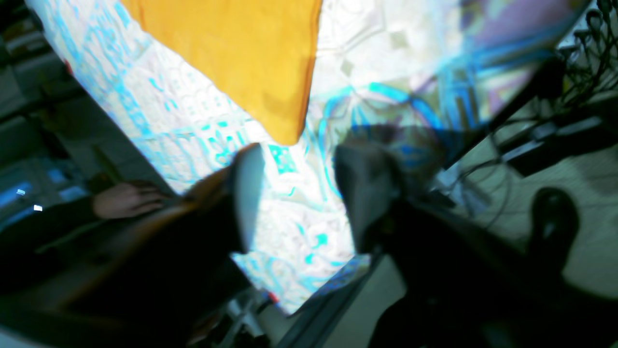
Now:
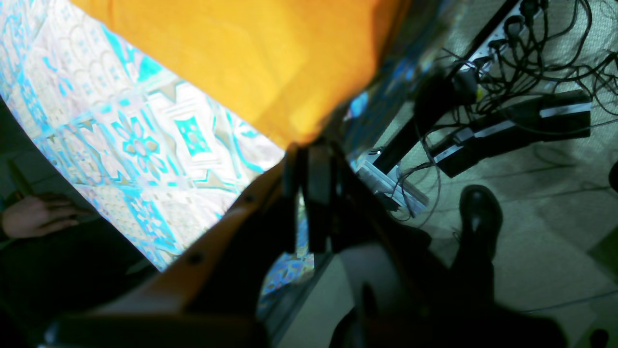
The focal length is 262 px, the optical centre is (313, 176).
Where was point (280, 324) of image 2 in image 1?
[336, 314]
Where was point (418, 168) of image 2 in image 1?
[483, 165]
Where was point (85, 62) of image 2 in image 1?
[192, 89]
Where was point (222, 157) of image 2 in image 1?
[310, 180]
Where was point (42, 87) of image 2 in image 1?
[146, 101]
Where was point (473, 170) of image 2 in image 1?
[553, 170]
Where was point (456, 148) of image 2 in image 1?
[534, 145]
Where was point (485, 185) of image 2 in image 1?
[565, 188]
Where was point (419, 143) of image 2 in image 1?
[486, 138]
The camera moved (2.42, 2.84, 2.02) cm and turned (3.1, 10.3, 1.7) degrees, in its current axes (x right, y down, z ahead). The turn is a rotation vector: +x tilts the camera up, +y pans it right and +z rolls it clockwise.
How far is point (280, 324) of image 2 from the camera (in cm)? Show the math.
Same point in image 1: (336, 314)
Lens distortion: small
With the camera's turn undone = (336, 314) rotated by (-3.1, -10.3, -1.7) degrees = (293, 332)
Disparity in x = 293 - 280 = 13 px
Pixels from centre = 293 - 313 = -20 px
Depth = (focal length * move right - pixels from centre * move ahead) / disparity = (262 * 2.42 - (-20) * 2.02) / 13 = (634.04 - (-40.4)) / 13 = 674.44 / 13 = 51.9 cm
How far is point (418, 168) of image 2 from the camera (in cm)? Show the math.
Same point in image 1: (483, 165)
Lens distortion: small
With the camera's turn undone = (483, 165) rotated by (-3.1, -10.3, -1.7) degrees = (422, 176)
Disparity in y = 176 - 168 = 8 px, too small to triangulate
Depth: about 91.1 cm
